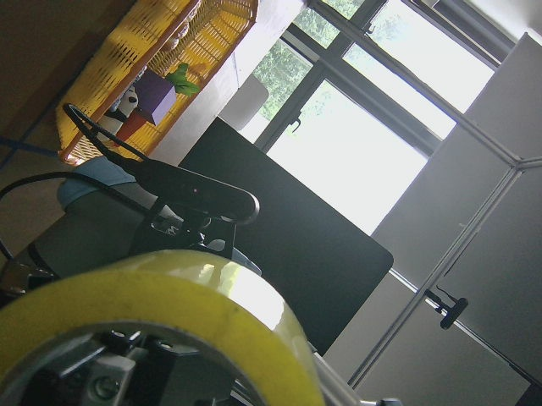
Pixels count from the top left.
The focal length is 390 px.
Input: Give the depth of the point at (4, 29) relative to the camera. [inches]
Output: 14.3
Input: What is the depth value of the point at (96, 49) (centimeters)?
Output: 50.6
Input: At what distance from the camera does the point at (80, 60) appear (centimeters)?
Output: 49.5
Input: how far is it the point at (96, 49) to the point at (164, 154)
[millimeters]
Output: 595
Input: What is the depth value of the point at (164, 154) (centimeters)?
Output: 109.4
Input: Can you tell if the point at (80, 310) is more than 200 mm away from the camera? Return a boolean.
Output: False
